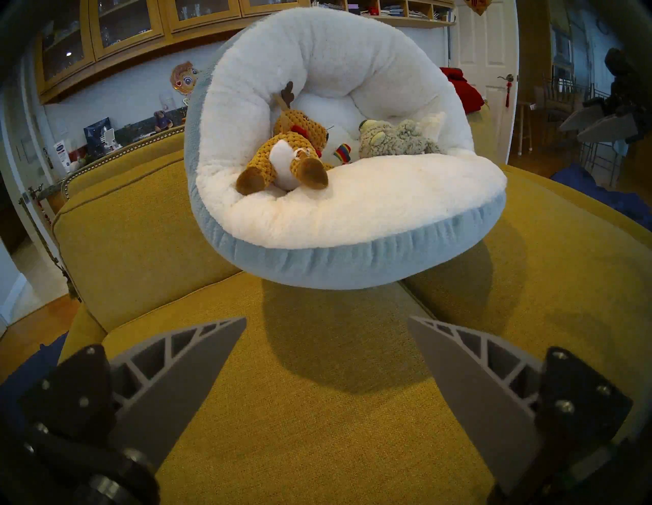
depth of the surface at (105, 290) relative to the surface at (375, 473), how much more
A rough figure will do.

About 10 inches.

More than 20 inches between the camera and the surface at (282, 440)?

nope

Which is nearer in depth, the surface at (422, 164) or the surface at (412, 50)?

Pretty sure it's the surface at (422, 164).

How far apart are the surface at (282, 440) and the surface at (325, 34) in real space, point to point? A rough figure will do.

They're about 20 inches apart.

